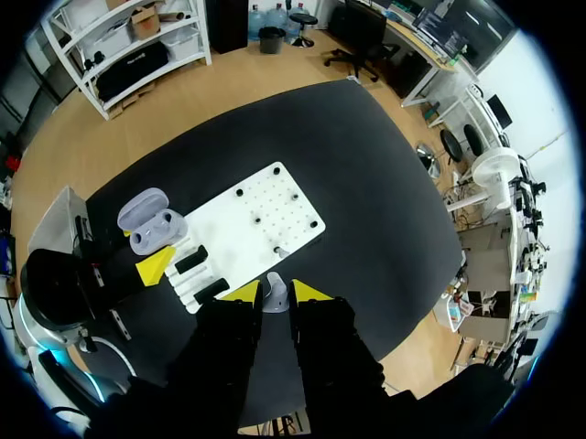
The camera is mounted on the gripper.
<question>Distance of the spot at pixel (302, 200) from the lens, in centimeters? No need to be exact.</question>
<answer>36 centimeters.</answer>
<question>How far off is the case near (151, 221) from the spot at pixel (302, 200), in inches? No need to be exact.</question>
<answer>11 inches.</answer>
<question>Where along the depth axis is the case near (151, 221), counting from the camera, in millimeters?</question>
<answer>127 millimeters.</answer>
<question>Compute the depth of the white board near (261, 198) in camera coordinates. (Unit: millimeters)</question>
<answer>350 millimeters.</answer>
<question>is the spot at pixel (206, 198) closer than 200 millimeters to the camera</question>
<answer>No.</answer>
